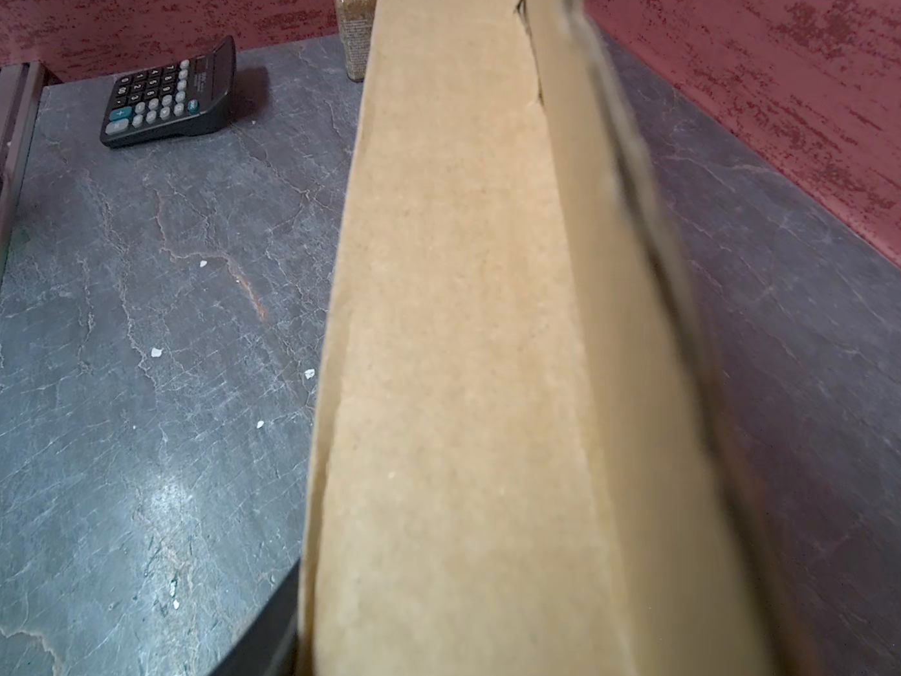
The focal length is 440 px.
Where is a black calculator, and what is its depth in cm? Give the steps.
Position in the image: (169, 99)
Opposite edges: (101, 127), (233, 79)
Span in pixels = √((233 − 101)² + (127 − 79)²) = 140 px
True span ≈ 14.3 cm
Distance = focal length × true span / span in pixels = 440 × 14.3 / 140 = 44.9 cm
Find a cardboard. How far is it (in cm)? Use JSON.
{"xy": [531, 541], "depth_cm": 6.5}
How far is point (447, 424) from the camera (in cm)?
7.6
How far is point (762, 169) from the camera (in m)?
0.456
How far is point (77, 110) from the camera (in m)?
0.489
